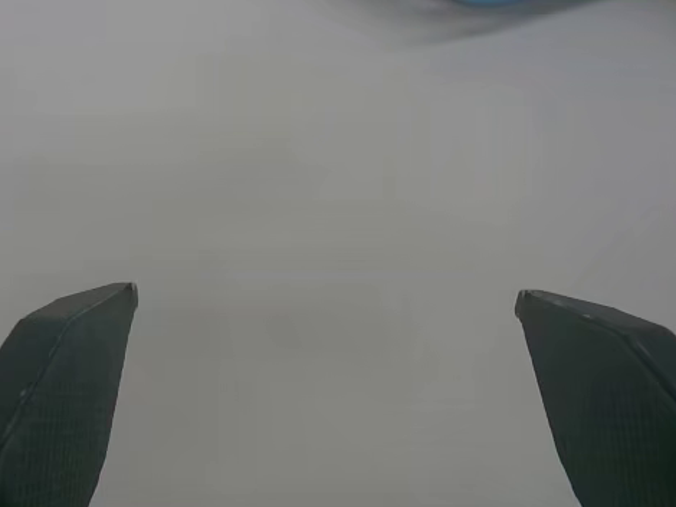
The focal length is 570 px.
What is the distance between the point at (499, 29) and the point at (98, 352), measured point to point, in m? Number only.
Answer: 0.201
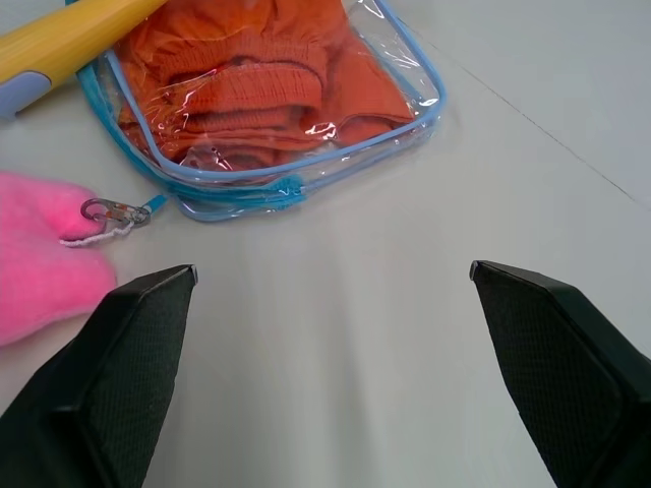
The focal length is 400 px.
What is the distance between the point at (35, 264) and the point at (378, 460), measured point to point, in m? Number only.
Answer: 0.174
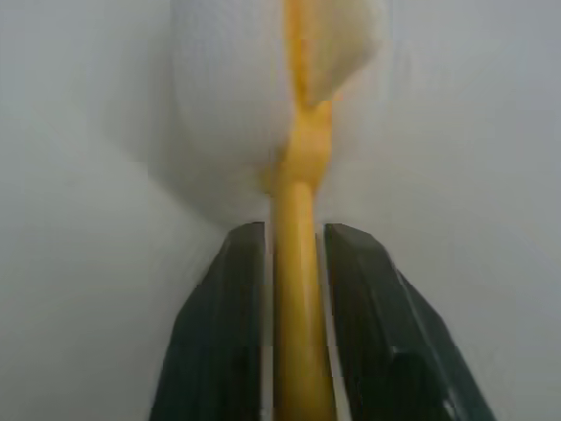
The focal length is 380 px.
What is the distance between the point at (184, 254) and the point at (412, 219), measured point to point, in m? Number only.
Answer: 0.064
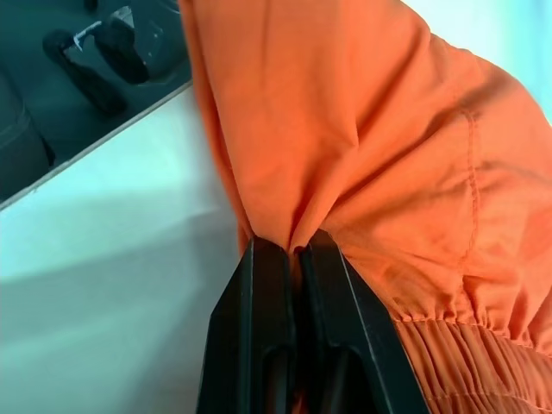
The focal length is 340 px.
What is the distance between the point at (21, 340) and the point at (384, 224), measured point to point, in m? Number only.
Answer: 0.098
